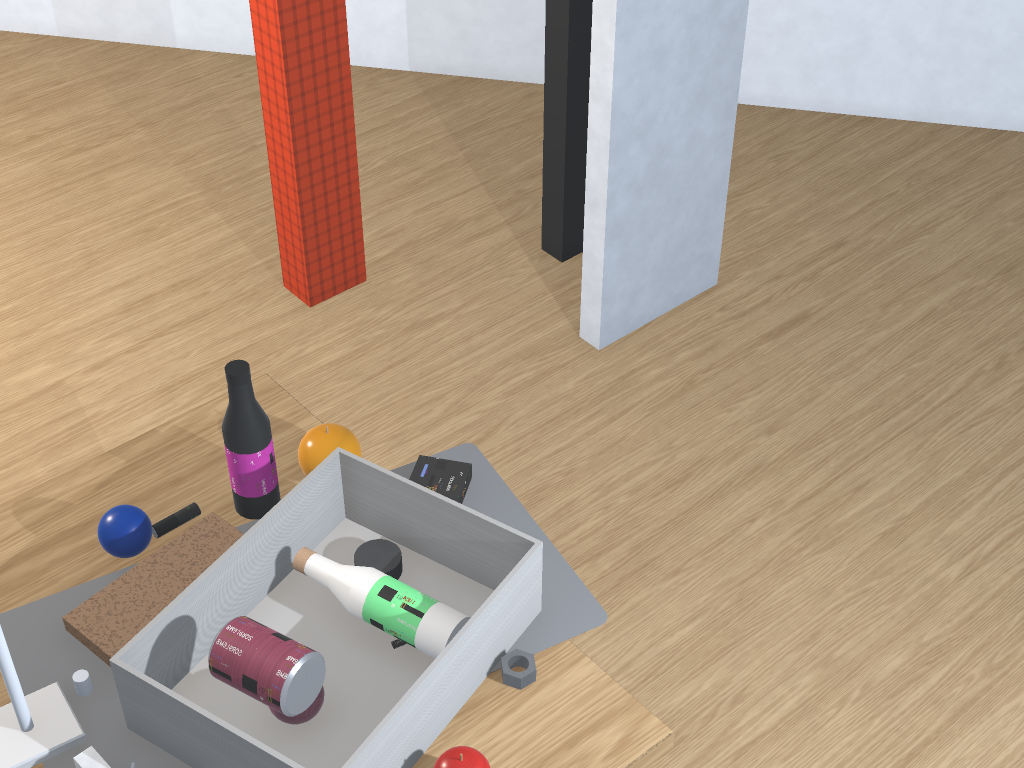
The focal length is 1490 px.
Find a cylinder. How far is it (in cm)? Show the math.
Location: (380, 557)
Endpoints: (357, 548), (401, 562)
Size in pixels = √((401 - 357)² + (562 - 548)²) = 46 px
Real size ≈ 5.9 cm
Distance = focal length · real size / size in pixels = 1490 · 5.9 / 46 = 191.1 cm
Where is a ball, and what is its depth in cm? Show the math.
Location: (125, 531)
Endpoints: (98, 531), (152, 531)
Size in pixels = 152 - 98 = 54 px
Real size ≈ 6.5 cm
Distance = focal length · real size / size in pixels = 1490 · 6.5 / 54 = 179.4 cm
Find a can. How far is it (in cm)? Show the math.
Location: (267, 665)
Endpoints: (214, 640), (318, 692)
Size in pixels = √((318 - 214)² + (692 - 640)²) = 116 px
Real size ≈ 12.5 cm
Distance = focal length · real size / size in pixels = 1490 · 12.5 / 116 = 160.6 cm
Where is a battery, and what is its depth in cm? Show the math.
Location: (175, 520)
Endpoints: (152, 533), (198, 507)
Size in pixels = √((198 - 152)² + (533 - 507)²) = 53 px
Real size ≈ 6.7 cm
Distance = focal length · real size / size in pixels = 1490 · 6.7 / 53 = 188.4 cm
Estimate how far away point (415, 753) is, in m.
1.64
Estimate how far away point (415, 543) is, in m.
1.87
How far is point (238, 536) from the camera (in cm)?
187.3
